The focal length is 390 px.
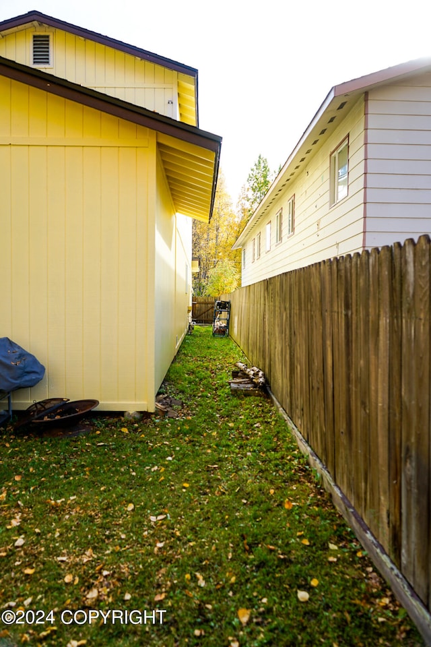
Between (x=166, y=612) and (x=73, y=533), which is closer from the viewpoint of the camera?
(x=166, y=612)

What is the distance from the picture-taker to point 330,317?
338cm

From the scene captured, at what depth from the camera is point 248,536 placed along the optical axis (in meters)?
2.80

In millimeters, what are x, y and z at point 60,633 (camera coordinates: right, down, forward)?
(-798, 1602, 2018)

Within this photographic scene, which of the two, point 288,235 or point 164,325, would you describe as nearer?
point 164,325

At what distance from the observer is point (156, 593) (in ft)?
7.50

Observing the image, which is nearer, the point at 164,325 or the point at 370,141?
the point at 370,141

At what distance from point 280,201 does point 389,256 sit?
9960 millimetres

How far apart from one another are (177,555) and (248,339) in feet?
25.0

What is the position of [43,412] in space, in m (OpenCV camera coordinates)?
(-2.12, 1.10, 4.80)

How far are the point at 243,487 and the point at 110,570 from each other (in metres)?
1.41

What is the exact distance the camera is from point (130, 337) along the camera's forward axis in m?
5.48

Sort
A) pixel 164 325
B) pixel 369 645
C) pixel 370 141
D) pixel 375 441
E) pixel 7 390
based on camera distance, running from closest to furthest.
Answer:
pixel 369 645, pixel 375 441, pixel 7 390, pixel 370 141, pixel 164 325

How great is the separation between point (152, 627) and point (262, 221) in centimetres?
1408

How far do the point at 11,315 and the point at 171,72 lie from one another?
6497mm

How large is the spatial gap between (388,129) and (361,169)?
0.67 m

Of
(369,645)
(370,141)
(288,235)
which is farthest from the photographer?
(288,235)

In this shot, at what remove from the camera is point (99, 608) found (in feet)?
7.17

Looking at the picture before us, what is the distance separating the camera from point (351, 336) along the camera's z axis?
2.87m

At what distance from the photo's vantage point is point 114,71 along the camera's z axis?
850 cm

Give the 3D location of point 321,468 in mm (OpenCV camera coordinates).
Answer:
(957, 1310, 3525)

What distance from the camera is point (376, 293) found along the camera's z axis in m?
2.41

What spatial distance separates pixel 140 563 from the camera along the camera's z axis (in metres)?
2.56
